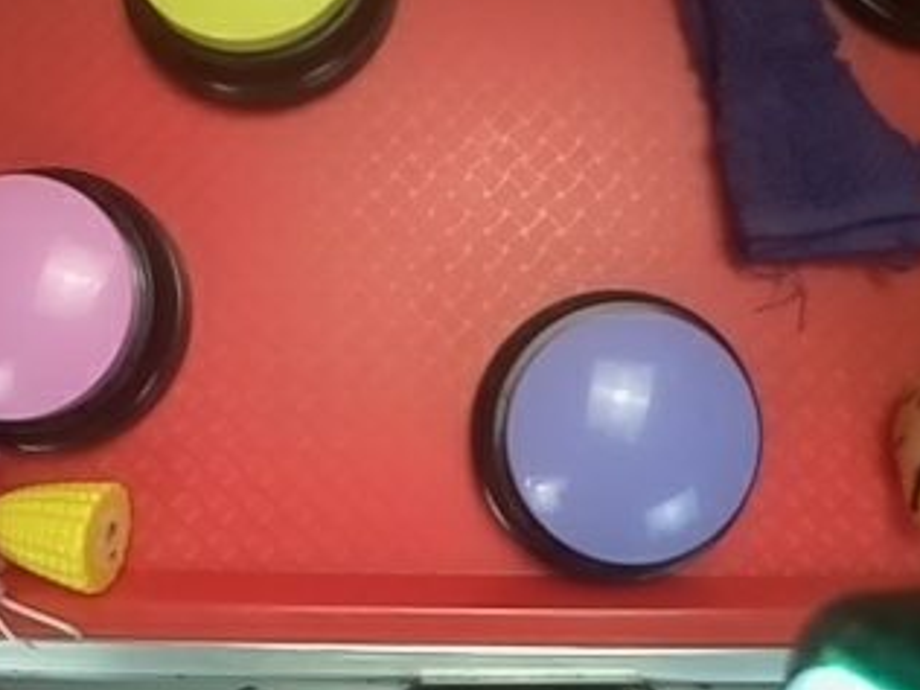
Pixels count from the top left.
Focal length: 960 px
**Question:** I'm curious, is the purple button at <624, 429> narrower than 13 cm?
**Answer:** Yes.

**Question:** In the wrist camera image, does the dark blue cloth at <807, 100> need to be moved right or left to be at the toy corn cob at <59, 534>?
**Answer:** Left.

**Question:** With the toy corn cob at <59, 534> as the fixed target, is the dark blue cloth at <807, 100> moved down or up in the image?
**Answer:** Down.

